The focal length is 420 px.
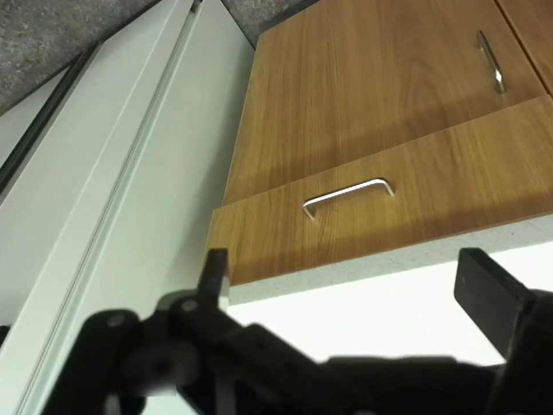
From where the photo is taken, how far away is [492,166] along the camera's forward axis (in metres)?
0.443

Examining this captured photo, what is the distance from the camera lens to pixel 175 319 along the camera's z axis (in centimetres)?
11.0

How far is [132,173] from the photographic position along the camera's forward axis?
0.672m

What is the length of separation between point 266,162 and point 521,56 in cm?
37.2

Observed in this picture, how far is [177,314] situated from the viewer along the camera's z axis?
111 millimetres

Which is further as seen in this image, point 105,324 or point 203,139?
point 203,139

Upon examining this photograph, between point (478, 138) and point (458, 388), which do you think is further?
point (478, 138)

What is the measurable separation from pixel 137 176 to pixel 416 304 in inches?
17.92

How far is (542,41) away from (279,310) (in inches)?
17.41

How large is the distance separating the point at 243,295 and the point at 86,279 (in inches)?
7.98

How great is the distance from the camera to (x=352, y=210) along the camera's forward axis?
51.3 centimetres

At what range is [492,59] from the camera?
52.9 centimetres

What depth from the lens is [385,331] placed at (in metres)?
0.517

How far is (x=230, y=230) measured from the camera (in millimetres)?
623

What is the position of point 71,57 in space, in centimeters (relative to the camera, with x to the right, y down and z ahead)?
(-63.5, -46.4, 128.4)

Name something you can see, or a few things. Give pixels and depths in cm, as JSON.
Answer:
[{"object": "bar handle", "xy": [349, 189], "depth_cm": 51.7}]

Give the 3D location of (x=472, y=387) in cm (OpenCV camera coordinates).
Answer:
(4.0, 3.7, 8.9)

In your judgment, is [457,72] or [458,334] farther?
[457,72]
